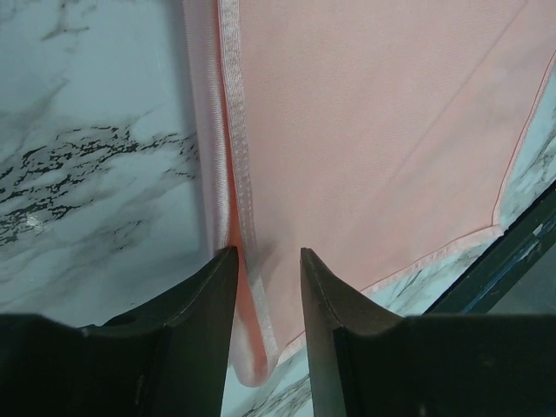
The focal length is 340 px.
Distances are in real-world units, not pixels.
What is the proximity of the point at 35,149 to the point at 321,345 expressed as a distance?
0.316 feet

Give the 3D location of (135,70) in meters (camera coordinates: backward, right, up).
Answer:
(-0.102, -0.044, 0.043)

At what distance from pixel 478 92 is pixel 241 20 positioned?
0.156 m

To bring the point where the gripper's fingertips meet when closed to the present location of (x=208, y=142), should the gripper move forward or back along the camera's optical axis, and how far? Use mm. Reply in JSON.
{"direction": "back", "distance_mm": 28}

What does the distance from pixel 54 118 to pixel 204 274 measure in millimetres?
63

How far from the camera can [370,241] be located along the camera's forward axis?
0.208m

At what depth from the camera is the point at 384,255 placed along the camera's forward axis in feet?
0.739

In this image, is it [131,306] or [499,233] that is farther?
[499,233]

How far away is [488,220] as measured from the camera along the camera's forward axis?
0.952 ft

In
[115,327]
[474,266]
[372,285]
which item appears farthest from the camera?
[474,266]

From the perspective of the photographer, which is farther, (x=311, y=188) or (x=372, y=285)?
(x=372, y=285)

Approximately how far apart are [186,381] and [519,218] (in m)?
0.378

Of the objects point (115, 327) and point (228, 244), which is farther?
point (228, 244)

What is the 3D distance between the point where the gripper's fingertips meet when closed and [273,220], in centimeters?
1.7

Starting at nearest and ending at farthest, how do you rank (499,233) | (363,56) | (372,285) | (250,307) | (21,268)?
(21,268) < (363,56) < (250,307) < (372,285) < (499,233)

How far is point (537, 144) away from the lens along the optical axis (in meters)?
0.279

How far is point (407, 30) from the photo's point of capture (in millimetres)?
147

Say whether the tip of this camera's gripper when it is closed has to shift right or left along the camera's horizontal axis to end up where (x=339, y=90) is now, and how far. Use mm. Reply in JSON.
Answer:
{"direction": "right", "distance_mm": 31}

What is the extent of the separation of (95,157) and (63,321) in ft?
0.220

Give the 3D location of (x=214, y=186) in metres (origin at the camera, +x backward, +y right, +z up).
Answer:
(-0.130, -0.025, 0.010)

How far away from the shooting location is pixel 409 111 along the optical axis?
17.2 cm

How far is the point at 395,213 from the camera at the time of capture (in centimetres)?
20.9

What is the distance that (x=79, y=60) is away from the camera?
9.4cm

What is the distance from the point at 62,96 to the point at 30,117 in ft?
0.034

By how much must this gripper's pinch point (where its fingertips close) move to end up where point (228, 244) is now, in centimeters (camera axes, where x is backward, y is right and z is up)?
(0.3, -1.6, 0.5)

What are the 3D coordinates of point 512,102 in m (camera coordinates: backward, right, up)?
(-0.222, 0.153, 0.073)

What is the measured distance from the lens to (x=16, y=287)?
0.372ft
